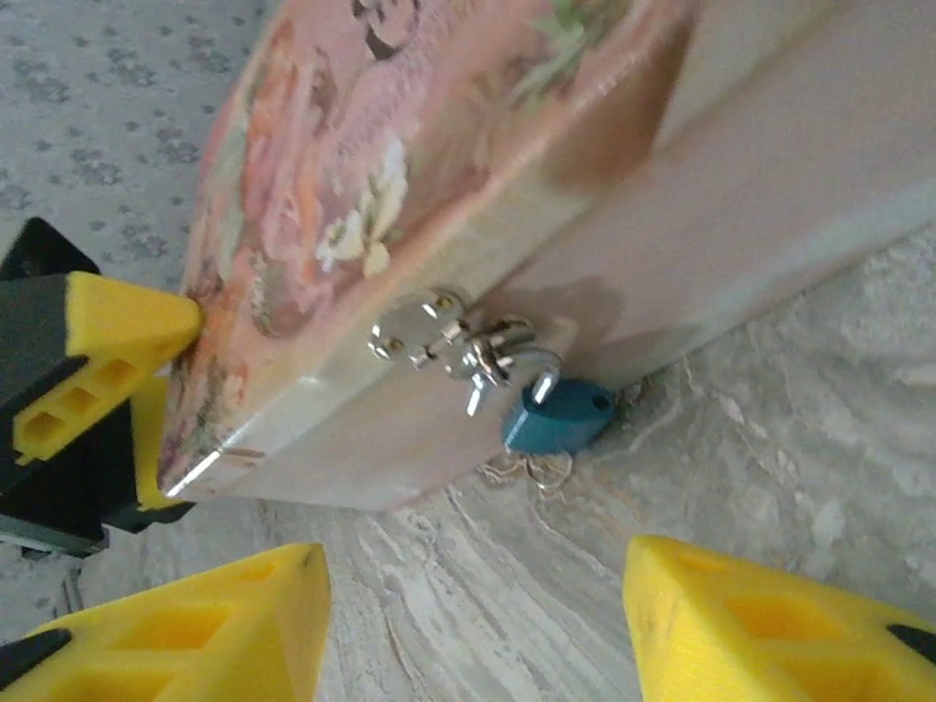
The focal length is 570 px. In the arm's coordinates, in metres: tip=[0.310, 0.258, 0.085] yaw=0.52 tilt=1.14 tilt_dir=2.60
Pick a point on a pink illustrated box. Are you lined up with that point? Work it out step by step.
Pink illustrated box: pixel (440, 132)
Spot straight below the gripper: (687, 585)
Gap right in the picture ~ 0.016 m (as if seen from straight overhead; perspective puts the point's pixel left of the landing spot)
Gap up in the picture ~ 0.072 m
Picture right, in the arm's axes = (cos(yaw), sin(yaw)) = (cos(0.52), sin(0.52)) = (0.868, 0.497)
Picture up, in the arm's axes = (-sin(yaw), cos(yaw)) = (-0.497, 0.868)
Move = gap right * picture right + gap up * picture up = 0.016 * (0.868, 0.497) + 0.072 * (-0.497, 0.868) = (-0.022, 0.070) m
Target = tip + move = (0.310, 0.258) + (-0.022, 0.070) = (0.288, 0.328) m
Distance to move = sqrt((-0.022)**2 + 0.070**2) = 0.073 m
Lined up (within 0.02 m)? 0.073 >= 0.02, so no
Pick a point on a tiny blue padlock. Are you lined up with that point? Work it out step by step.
Tiny blue padlock: pixel (560, 417)
Spot straight below the gripper: (687, 585)
Gap right in the picture ~ -0.010 m
Gap up in the picture ~ 0.039 m
Picture right, in the arm's axes = (cos(yaw), sin(yaw)) = (cos(0.52), sin(0.52)) = (0.868, 0.497)
Picture up, in the arm's axes = (-sin(yaw), cos(yaw)) = (-0.497, 0.868)
Move = gap right * picture right + gap up * picture up = -0.010 * (0.868, 0.497) + 0.039 * (-0.497, 0.868) = (-0.028, 0.029) m
Target = tip + move = (0.310, 0.258) + (-0.028, 0.029) = (0.282, 0.287) m
Distance to move = sqrt((-0.028)**2 + 0.029**2) = 0.040 m
Lined up (within 0.02 m)? 0.040 >= 0.02, so no
